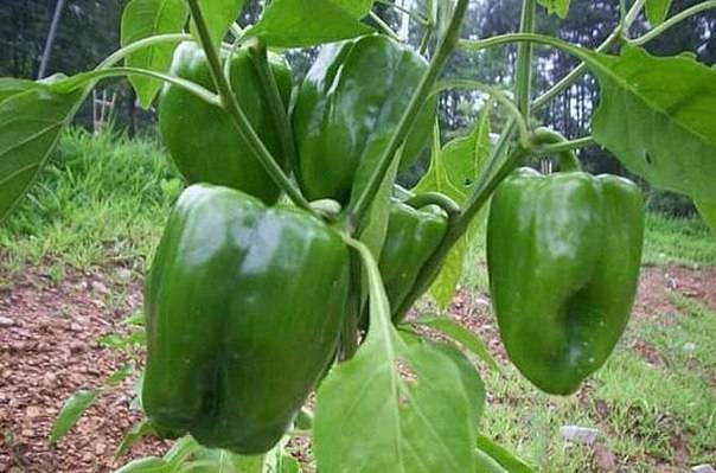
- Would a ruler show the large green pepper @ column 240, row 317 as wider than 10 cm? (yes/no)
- no
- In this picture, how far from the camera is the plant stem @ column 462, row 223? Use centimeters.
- 63.6 cm
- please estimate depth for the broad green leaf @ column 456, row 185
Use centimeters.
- 79.0 cm
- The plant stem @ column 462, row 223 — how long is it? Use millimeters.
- 90 mm
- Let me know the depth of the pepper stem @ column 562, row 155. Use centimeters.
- 64.4 cm
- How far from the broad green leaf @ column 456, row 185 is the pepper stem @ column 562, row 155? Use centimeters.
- 15.1 cm
